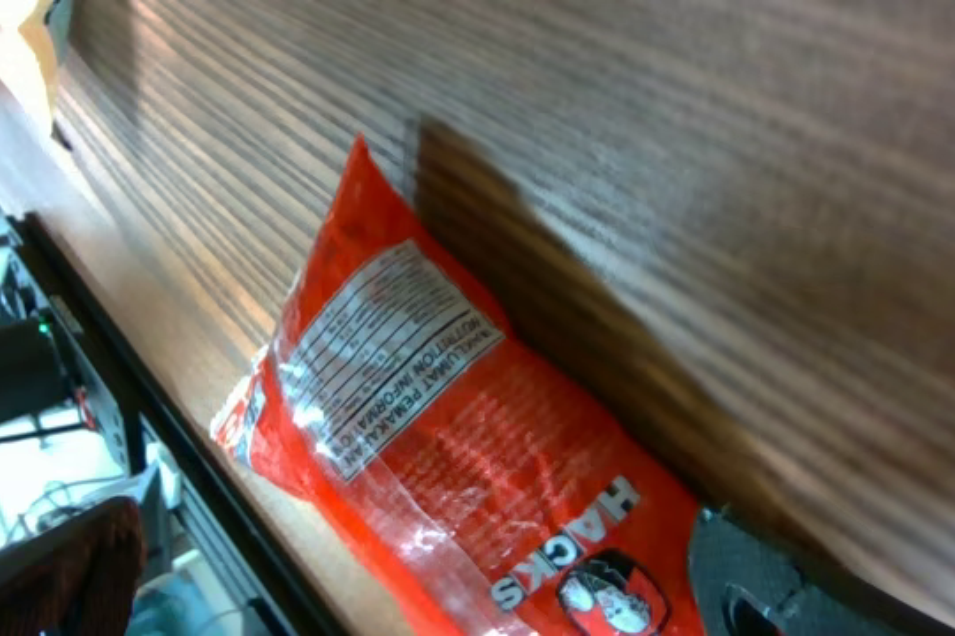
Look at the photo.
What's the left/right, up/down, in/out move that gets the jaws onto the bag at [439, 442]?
0.5 cm to the right, 0.3 cm up, 1.8 cm forward
